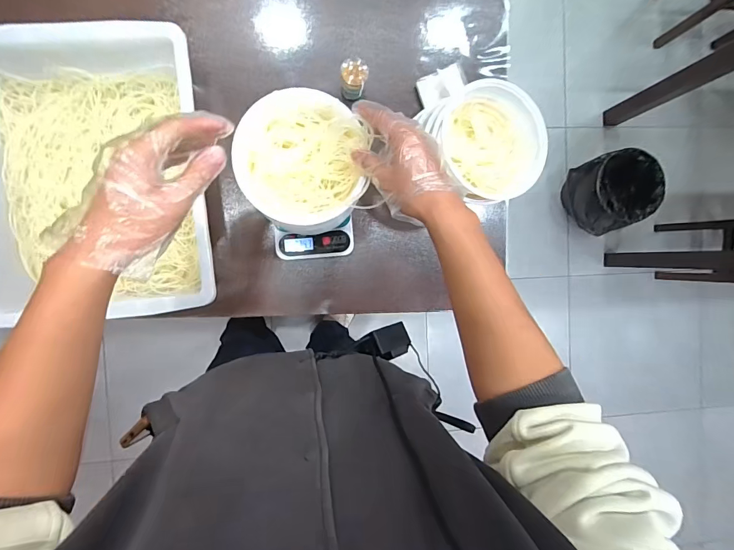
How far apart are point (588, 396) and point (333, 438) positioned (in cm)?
149.8

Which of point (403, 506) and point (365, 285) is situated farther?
point (365, 285)

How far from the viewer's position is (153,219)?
12.95 inches

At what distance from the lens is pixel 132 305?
57.8cm

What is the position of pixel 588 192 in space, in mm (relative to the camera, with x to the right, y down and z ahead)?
(752, -280, 1333)

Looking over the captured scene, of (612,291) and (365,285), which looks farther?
(612,291)

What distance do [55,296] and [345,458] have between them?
273 millimetres

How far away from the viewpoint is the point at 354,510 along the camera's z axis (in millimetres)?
302

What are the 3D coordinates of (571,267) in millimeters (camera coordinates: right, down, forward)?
(799, -29, 1535)

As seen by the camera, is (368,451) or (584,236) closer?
(368,451)

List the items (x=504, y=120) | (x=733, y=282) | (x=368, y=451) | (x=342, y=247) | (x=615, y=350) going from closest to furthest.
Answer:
(x=368, y=451)
(x=504, y=120)
(x=342, y=247)
(x=733, y=282)
(x=615, y=350)

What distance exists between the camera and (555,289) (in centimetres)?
158.1

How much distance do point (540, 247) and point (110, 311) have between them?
1.519 m

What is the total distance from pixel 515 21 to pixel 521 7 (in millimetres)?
52

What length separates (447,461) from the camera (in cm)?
34.4

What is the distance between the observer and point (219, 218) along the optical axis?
28.94 inches

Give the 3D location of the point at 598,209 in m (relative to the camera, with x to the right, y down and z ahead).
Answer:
(0.773, -0.218, 1.311)

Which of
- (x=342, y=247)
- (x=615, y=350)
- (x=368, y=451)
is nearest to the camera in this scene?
(x=368, y=451)

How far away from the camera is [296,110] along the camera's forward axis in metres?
0.509

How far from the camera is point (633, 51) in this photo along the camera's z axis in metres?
1.587

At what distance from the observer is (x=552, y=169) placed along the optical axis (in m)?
1.534

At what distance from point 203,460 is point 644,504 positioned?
1.135 ft

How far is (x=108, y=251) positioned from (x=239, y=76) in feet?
1.782
